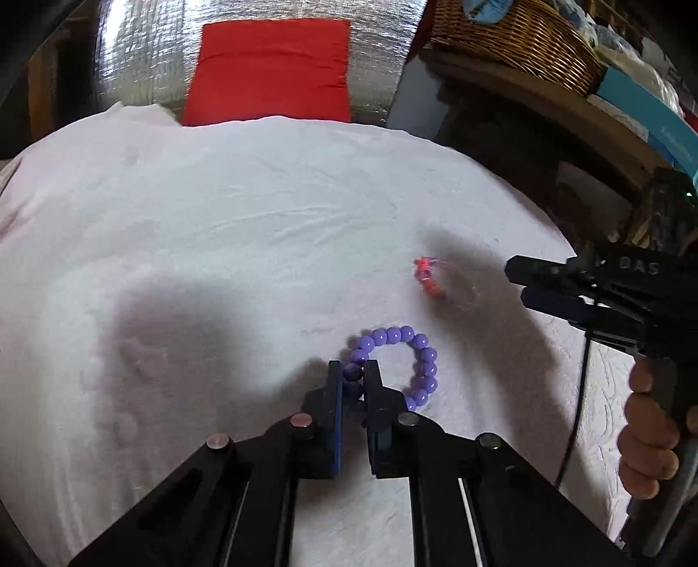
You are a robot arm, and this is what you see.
hey which is further back, the surface at [227, 331] or the surface at [324, 519]
Format: JSON
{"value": "surface at [227, 331]"}
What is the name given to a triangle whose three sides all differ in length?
A scalene triangle
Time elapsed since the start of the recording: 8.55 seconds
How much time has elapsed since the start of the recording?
The elapsed time is 8.55 seconds.
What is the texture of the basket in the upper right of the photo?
Woven wicker
Between the surface at [245, 244] and the surface at [227, 331], what's the distance? Report lengths in mm. Format: JSON
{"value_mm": 72}
The white embossed cloth located at [217, 261] is less than 70 mm from camera, true? Format: JSON
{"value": false}
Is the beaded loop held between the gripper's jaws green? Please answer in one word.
No
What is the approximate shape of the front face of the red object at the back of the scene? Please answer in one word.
Square
how far is it the white embossed cloth located at [217, 261] to the surface at [480, 178]
Report lengths in mm. Format: JSON
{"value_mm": 441}
